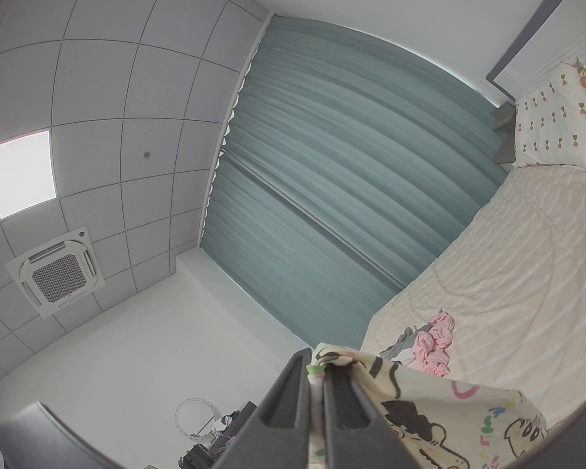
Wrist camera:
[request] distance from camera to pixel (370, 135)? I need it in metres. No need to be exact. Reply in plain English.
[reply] The depth of pixel (370, 135) is 1.5 metres.
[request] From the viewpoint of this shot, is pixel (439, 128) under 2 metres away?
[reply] Yes
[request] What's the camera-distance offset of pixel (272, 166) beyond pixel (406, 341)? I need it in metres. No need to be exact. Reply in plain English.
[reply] With pixel (406, 341) set to zero depth, pixel (272, 166) sits at 1.3 metres.
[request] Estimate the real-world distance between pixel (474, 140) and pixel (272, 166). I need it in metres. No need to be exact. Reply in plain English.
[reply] As the crow flies, pixel (474, 140) to pixel (272, 166) is 1.8 metres.
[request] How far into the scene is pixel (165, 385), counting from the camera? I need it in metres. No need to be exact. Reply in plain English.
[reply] The image puts pixel (165, 385) at a depth of 1.8 metres.
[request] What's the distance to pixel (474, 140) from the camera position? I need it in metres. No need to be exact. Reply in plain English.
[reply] Pixel (474, 140) sits 1.1 metres from the camera.
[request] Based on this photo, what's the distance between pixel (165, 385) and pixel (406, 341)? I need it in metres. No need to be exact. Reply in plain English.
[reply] Pixel (165, 385) and pixel (406, 341) are 2.7 metres apart.
